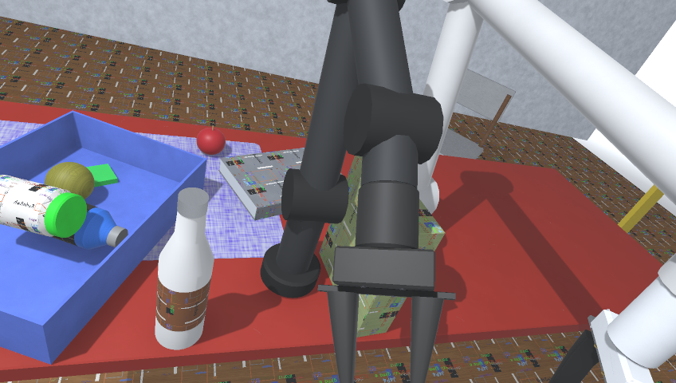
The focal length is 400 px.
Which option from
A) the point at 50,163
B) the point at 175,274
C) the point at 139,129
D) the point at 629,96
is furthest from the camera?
the point at 139,129

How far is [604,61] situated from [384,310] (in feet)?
1.342

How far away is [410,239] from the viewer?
0.359 metres

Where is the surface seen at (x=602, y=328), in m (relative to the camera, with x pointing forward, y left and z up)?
(0.414, -0.272, -0.141)

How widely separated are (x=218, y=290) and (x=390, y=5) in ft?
1.498

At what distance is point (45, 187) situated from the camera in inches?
20.27

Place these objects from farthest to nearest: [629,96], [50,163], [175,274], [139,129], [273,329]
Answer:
[139,129] > [50,163] > [273,329] > [175,274] > [629,96]

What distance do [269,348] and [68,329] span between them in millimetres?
245

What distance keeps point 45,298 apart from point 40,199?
13.0cm

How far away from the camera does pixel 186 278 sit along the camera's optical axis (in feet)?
1.452

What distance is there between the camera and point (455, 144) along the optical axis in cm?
249.3

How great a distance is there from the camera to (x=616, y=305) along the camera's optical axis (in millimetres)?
872

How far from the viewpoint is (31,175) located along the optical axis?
679mm

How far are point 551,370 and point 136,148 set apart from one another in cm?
199.3

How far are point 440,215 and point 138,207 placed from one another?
643 mm

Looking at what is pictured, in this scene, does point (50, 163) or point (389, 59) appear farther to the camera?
point (50, 163)

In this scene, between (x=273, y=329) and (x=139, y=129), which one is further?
(x=139, y=129)

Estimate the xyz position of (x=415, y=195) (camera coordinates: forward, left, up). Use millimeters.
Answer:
(376, -73, -3)

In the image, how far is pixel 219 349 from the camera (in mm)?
535

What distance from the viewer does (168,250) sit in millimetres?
438

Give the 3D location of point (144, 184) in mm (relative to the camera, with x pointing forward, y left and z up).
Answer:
(740, 355, 12)

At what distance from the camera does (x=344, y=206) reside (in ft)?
1.816

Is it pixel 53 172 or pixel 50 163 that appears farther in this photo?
pixel 50 163
